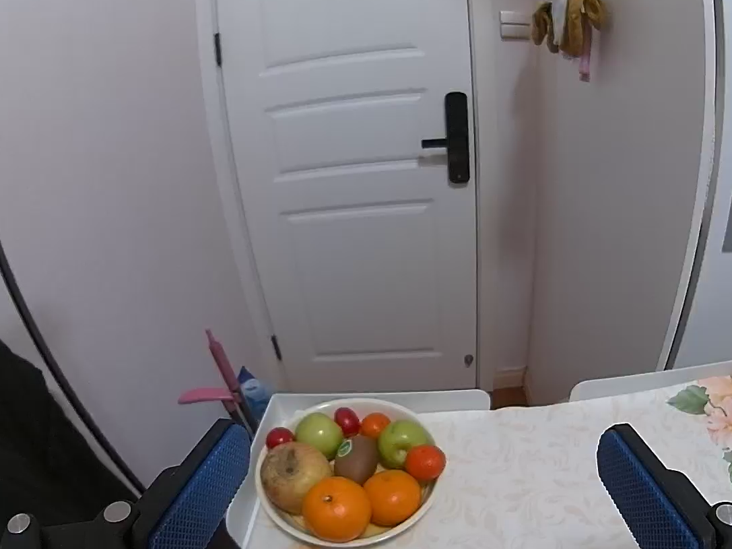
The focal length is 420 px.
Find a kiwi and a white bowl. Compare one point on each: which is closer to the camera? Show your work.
Kiwi: pixel (359, 457), depth ≈ 39.0 cm
White bowl: pixel (362, 405), depth ≈ 47.6 cm
Depths: 39.0 < 47.6
Closer: kiwi
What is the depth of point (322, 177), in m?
1.185
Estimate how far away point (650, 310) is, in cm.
58.8
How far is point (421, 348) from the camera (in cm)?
150.3
